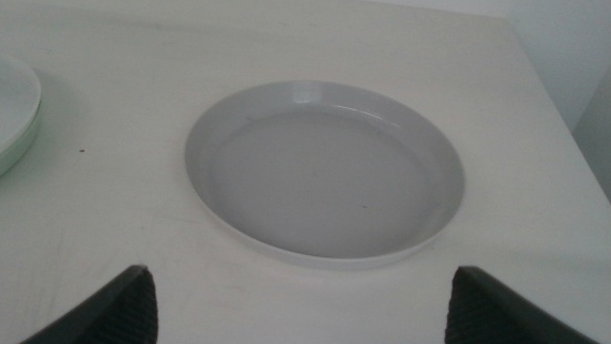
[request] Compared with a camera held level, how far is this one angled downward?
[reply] 39 deg.
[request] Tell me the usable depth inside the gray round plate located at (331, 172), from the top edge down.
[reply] 1.6 centimetres.
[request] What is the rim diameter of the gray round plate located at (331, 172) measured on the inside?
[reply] 16.5 centimetres.
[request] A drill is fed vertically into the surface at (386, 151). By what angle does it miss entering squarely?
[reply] 1 deg.
